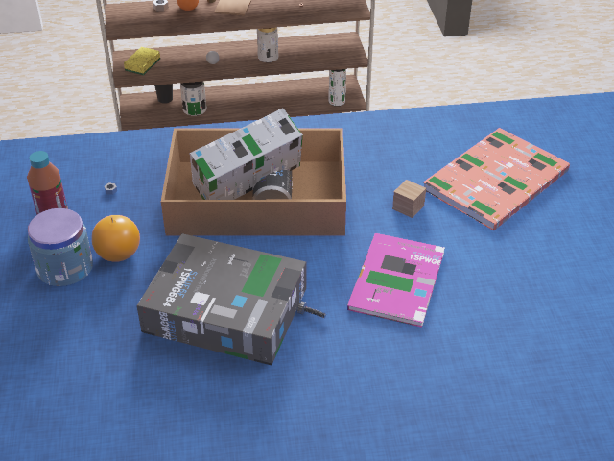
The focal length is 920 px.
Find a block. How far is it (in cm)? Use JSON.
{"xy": [409, 198], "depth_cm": 154.6}
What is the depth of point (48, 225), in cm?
141.5
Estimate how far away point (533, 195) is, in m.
1.60
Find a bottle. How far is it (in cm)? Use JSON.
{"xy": [45, 183], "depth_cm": 150.1}
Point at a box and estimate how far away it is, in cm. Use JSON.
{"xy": [246, 157], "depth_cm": 147.9}
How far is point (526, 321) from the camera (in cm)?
139.5
